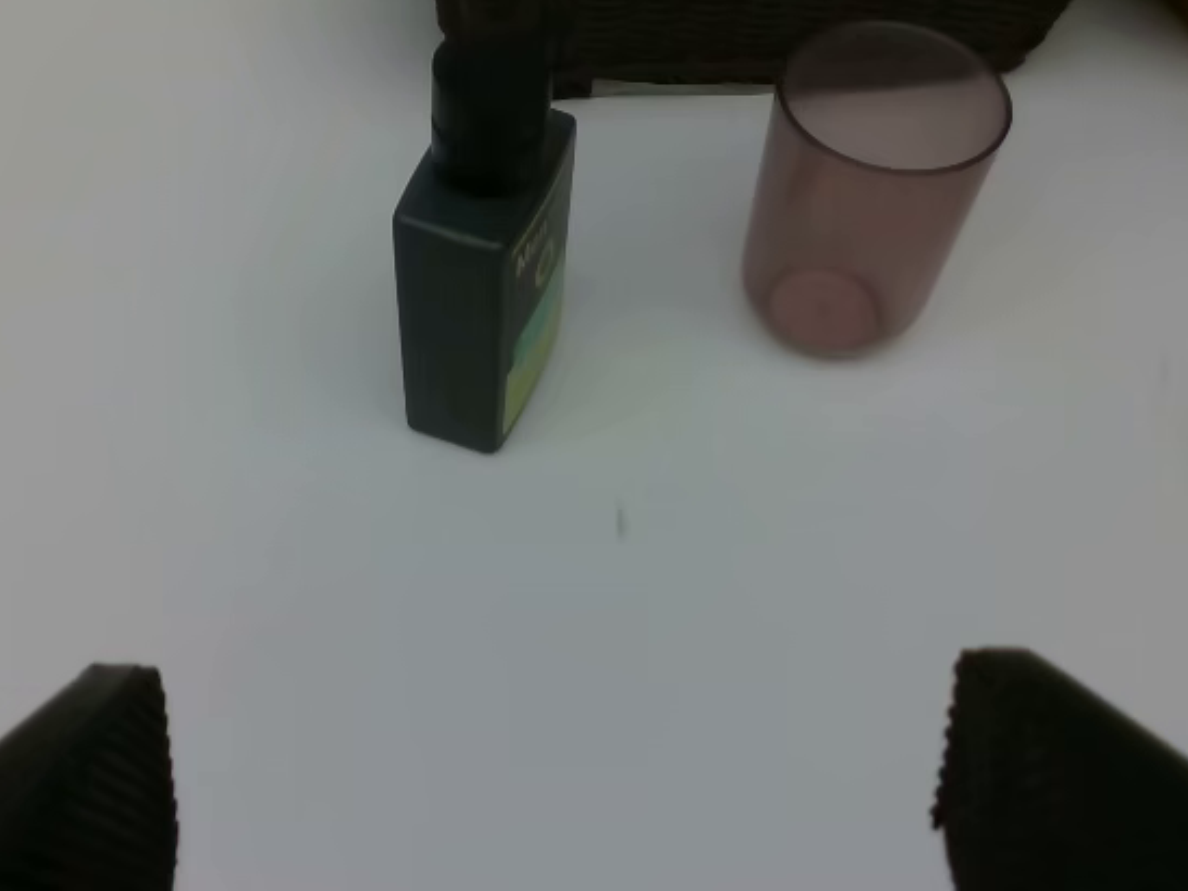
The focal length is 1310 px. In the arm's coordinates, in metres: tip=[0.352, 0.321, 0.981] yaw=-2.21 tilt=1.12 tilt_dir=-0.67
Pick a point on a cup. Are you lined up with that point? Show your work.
Cup: at (872, 189)
Going straight down, the gripper lands: below the picture
Error right in the picture ≈ 0.107 m
Error up in the picture ≈ 0.229 m
Picture right, in the arm's axes = (cos(yaw), sin(yaw)) = (cos(-2.21), sin(-2.21)) = (-0.597, -0.803)
Picture up, in the arm's axes = (-sin(yaw), cos(yaw)) = (0.803, -0.597)
Move = error right × picture right + error up × picture up = 0.107 × (-0.597, -0.803) + 0.229 × (0.803, -0.597) = (0.120, -0.223) m
Goal = tip + move = (0.352, 0.321) + (0.120, -0.223) = (0.472, 0.098) m
Length of the move = √(0.120² + (-0.223)²) = 0.253 m
Lined up (within 0.02 m)? 0.253 ≥ 0.02, so no
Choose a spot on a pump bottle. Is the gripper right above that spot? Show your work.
Pump bottle: at (486, 293)
Going straight down, the gripper lands: below the picture
Error right in the picture ≈ -0.004 m
Error up in the picture ≈ 0.189 m
Picture right, in the arm's axes = (cos(yaw), sin(yaw)) = (cos(-2.21), sin(-2.21)) = (-0.597, -0.803)
Picture up, in the arm's axes = (-sin(yaw), cos(yaw)) = (0.803, -0.597)
Move = error right × picture right + error up × picture up = -0.004 × (-0.597, -0.803) + 0.189 × (0.803, -0.597) = (0.154, -0.110) m
Goal = tip + move = (0.352, 0.321) + (0.154, -0.110) = (0.506, 0.211) m
Length of the move = √(0.154² + (-0.110)²) = 0.189 m
Lined up (within 0.02 m)? 0.189 ≥ 0.02, so no
